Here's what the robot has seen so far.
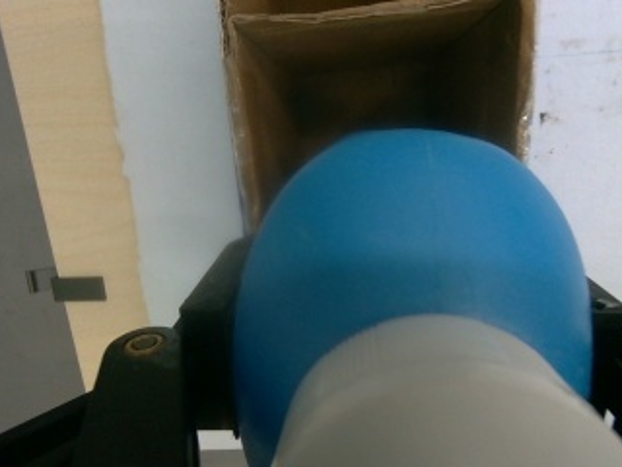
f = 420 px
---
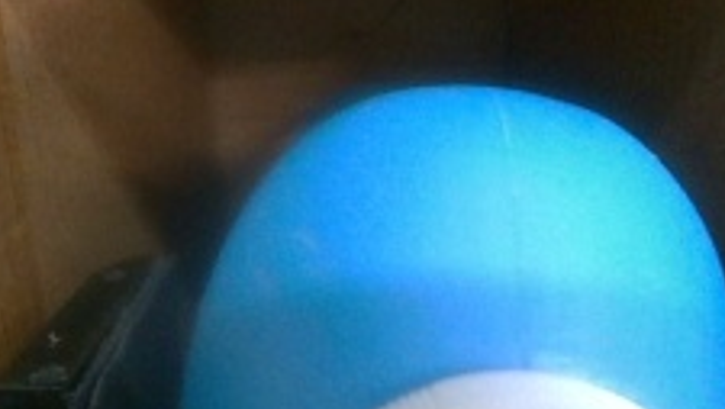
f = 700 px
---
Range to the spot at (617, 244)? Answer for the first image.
Maybe 29.7 cm.
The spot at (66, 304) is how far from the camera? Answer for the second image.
I'd estimate 8.0 cm.
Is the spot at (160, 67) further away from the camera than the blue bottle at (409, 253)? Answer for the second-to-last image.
Yep.
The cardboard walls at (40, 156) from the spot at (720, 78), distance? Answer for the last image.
Around 9.0 cm, point to point.
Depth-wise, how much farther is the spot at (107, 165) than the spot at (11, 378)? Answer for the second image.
That's about 3.7 cm.
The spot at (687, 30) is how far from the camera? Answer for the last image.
About 10.7 cm from the camera.
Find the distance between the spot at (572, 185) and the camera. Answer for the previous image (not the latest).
Estimated at 29.2 cm.
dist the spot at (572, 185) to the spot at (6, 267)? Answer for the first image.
Roughly 123.1 cm.
